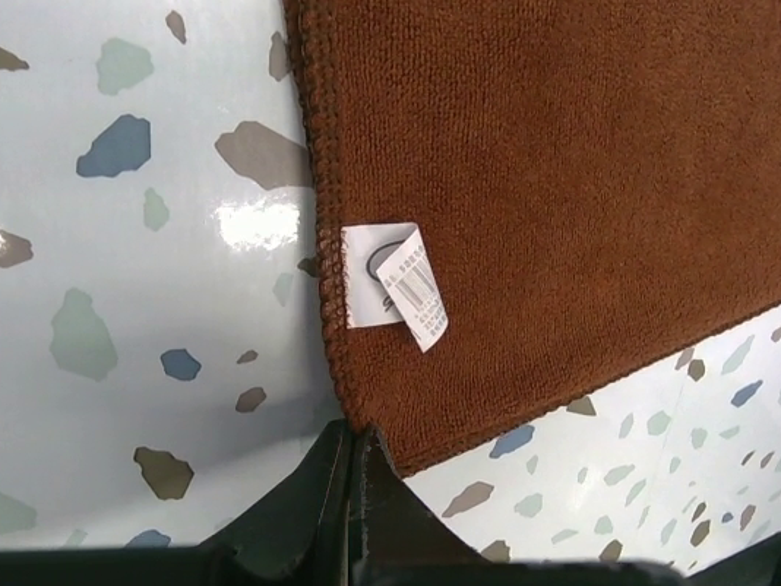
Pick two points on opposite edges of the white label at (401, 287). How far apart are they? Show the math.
True size ≈ 2.4 cm
Edge pixels: (346, 291), (437, 286)
Size in pixels = √((437 − 346)² + (291 − 286)²) = 91 px
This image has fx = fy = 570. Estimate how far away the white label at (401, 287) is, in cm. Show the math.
Depth = focal length × true size ÷ size in pixels = 570 × 2.4 ÷ 91 = 15.0 cm
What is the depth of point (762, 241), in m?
0.20
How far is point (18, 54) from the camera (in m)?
0.10
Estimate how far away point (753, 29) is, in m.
0.17
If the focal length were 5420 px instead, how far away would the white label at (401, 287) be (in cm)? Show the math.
Depth = focal length × true size ÷ size in pixels = 5420 × 2.4 ÷ 91 = 142.9 cm
